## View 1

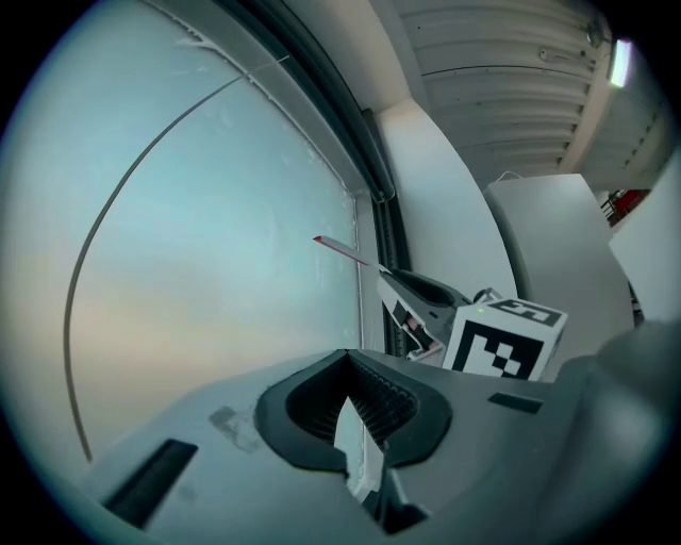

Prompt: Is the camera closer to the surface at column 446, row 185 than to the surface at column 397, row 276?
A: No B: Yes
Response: A

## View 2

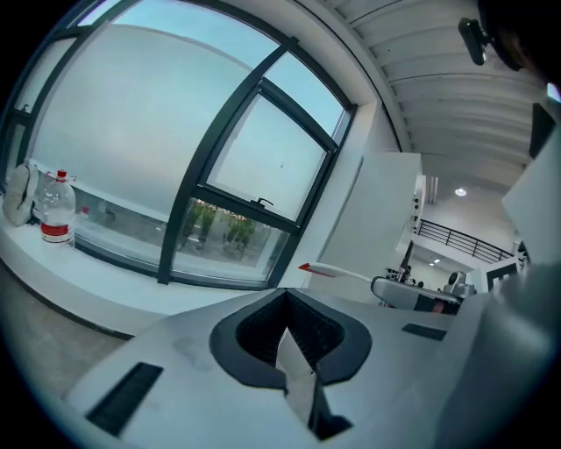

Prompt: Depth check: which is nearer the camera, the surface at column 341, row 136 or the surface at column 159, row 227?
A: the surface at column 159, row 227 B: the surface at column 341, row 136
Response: A

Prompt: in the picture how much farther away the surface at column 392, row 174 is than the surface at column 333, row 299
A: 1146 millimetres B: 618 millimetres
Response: B

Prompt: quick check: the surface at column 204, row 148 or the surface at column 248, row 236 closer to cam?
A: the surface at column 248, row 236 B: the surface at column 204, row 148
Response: B

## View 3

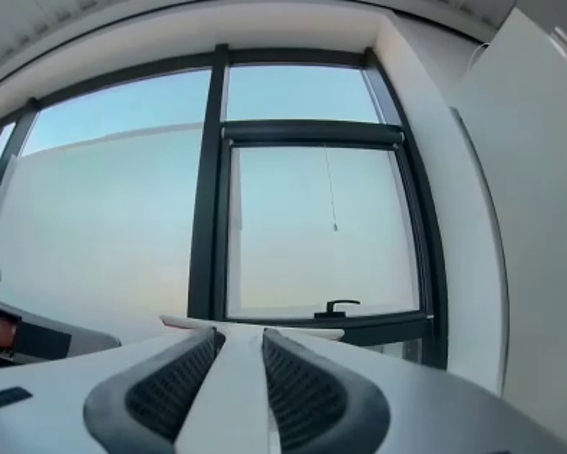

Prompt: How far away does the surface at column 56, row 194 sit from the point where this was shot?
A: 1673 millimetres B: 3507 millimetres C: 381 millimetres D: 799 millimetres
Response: D

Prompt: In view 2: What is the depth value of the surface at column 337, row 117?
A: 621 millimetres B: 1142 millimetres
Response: B

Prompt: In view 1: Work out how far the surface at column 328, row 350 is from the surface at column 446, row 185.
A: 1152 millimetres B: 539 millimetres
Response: B

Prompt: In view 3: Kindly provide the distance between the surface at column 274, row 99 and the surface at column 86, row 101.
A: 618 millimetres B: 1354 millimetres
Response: B

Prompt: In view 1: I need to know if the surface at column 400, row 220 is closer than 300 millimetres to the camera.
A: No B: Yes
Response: A

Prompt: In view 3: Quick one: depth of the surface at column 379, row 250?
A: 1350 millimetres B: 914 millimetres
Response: B

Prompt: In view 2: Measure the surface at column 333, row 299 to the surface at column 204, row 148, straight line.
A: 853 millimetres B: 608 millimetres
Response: A

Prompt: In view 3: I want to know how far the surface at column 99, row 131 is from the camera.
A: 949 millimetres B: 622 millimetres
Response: A

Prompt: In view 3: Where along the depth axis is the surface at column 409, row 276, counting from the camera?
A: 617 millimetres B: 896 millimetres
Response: B

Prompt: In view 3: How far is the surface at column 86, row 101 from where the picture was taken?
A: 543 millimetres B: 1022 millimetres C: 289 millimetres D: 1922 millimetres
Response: B

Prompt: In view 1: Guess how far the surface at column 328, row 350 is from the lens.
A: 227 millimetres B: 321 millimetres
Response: A

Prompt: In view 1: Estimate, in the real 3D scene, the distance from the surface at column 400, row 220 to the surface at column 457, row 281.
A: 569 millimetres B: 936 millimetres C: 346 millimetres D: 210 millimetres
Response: D

